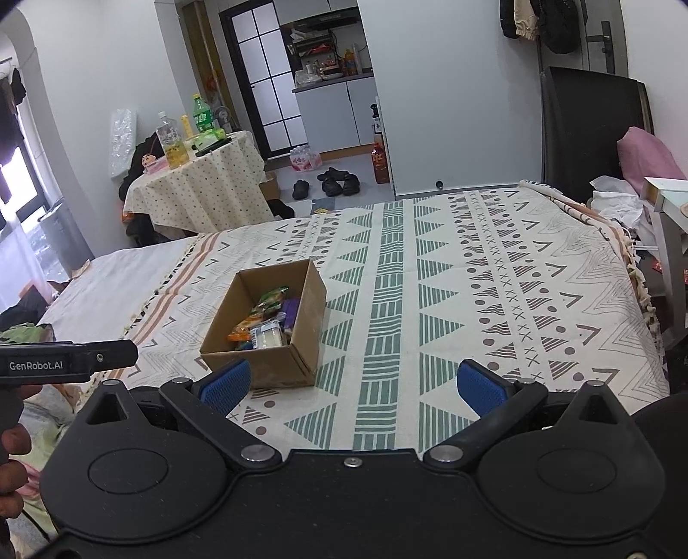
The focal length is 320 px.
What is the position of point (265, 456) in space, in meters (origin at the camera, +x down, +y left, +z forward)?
(0.034, 0.017, 0.055)

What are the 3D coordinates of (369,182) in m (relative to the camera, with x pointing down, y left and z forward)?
(-0.716, -0.122, 2.240)

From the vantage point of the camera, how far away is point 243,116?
123.27 inches

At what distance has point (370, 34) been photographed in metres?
1.322

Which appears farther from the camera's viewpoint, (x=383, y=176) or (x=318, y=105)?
(x=318, y=105)

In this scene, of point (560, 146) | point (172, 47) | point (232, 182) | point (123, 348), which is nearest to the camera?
point (123, 348)

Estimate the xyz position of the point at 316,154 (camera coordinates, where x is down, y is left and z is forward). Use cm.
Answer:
(-115.0, 32.7, 272.3)

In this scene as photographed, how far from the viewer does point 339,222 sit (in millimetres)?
864

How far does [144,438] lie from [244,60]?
380.9 cm

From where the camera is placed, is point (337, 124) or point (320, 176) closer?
point (320, 176)

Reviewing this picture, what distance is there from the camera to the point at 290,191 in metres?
2.420

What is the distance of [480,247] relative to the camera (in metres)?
0.628

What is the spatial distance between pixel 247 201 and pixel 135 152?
1.069m

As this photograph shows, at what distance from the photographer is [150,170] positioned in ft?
3.628

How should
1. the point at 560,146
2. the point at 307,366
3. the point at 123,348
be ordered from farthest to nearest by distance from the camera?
the point at 560,146 → the point at 307,366 → the point at 123,348

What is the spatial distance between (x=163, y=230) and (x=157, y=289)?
0.777m

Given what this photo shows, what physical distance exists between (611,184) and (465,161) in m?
1.165

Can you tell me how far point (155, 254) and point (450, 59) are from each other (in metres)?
1.660

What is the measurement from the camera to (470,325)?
474mm

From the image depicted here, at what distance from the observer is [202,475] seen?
0.046 meters

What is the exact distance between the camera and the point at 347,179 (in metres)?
2.139

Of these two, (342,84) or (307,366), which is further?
(342,84)

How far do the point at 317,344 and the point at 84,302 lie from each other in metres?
1.032
